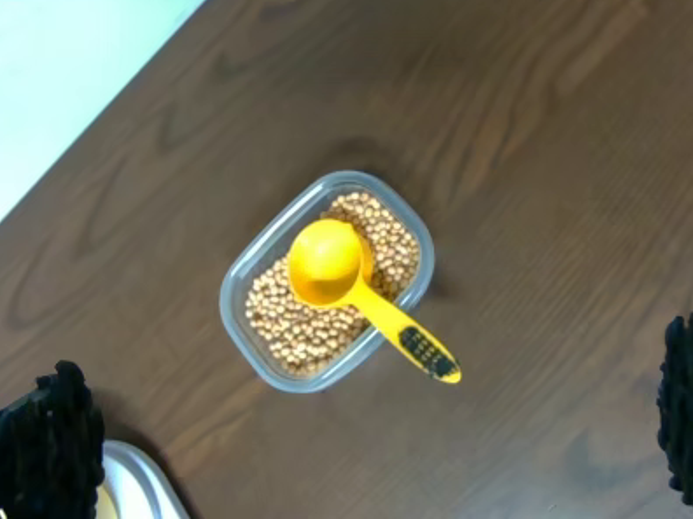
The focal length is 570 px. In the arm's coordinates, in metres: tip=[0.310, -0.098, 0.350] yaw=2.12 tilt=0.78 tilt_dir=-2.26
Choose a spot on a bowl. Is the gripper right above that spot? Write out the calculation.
Bowl: pixel (338, 184)
Where the gripper would land: (506, 385)
Offset right in the image ≈ -0.110 m
Offset up in the image ≈ 0.145 m
Image right, in the arm's axes = (cos(yaw), sin(yaw)) = (cos(2.12), sin(2.12)) = (-0.522, 0.853)
Image up, in the arm's axes = (-sin(yaw), cos(yaw)) = (-0.853, -0.522)
Move = offset right × image right + offset up × image up = -0.110 × (-0.522, 0.853) + 0.145 × (-0.853, -0.522) = (-0.066, -0.170) m
Target = tip + move = (0.310, -0.098) + (-0.066, -0.170) = (0.244, -0.268) m
Distance to move = √((-0.066)² + (-0.170)²) = 0.182 m
Lined up (within 0.02 m)? 0.182 ≥ 0.02, so no
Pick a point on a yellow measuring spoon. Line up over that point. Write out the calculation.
Yellow measuring spoon: pixel (331, 262)
Where the gripper would land: (506, 385)
Offset right in the image ≈ -0.120 m
Offset up in the image ≈ 0.087 m
Image right, in the arm's axes = (cos(yaw), sin(yaw)) = (cos(2.12), sin(2.12)) = (-0.522, 0.853)
Image up, in the arm's axes = (-sin(yaw), cos(yaw)) = (-0.853, -0.522)
Move = offset right × image right + offset up × image up = -0.120 × (-0.522, 0.853) + 0.087 × (-0.853, -0.522) = (-0.012, -0.148) m
Target = tip + move = (0.310, -0.098) + (-0.012, -0.148) = (0.298, -0.246) m
Distance to move = √((-0.012)² + (-0.148)²) = 0.148 m
Lined up already (within 0.02 m)? 0.148 ≥ 0.02, so no
